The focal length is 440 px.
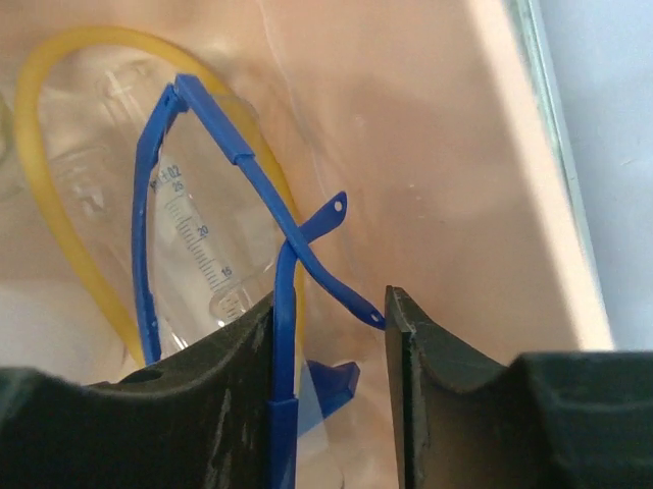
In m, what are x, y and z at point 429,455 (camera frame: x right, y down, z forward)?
(0.016, 0.032, 0.066)

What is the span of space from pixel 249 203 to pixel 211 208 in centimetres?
1.8

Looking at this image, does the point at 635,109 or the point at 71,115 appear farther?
the point at 635,109

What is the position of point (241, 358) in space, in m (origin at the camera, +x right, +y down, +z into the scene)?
(-0.017, 0.022, 0.088)

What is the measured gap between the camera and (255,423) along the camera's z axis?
95mm

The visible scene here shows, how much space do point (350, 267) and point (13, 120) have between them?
0.146 meters

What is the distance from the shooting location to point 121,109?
0.664 feet

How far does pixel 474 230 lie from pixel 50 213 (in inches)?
6.48

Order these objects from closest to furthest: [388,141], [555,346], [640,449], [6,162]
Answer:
[640,449]
[555,346]
[388,141]
[6,162]

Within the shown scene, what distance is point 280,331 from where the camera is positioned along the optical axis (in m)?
0.122

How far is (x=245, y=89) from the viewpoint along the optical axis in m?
0.216

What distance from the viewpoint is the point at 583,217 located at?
0.322 m

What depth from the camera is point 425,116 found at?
12.4 centimetres

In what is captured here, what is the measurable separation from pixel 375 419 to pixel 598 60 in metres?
0.290

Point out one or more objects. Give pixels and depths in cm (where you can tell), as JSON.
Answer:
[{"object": "pink bin", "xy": [529, 153], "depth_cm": 9.9}, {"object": "blue-framed clear goggles", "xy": [223, 143]}, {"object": "yellowish tubing", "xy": [49, 61], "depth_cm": 18.8}]

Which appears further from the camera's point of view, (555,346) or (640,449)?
(555,346)

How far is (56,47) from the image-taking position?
0.186 metres

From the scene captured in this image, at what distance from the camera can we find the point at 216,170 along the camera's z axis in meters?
0.205
